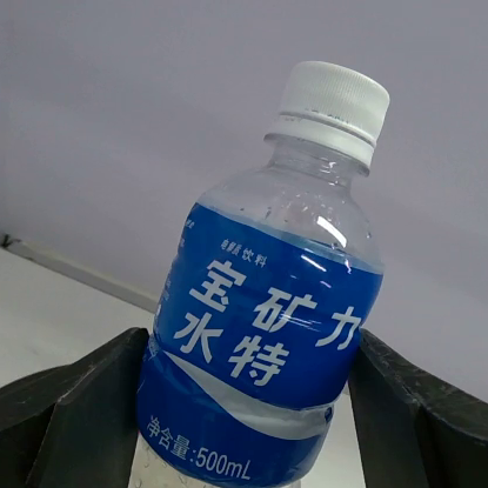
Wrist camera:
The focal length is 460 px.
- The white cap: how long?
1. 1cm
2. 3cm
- 2
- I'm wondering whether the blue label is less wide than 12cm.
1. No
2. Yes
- 2
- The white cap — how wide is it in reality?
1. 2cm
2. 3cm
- 1
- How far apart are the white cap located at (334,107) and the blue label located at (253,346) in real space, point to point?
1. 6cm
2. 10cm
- 1
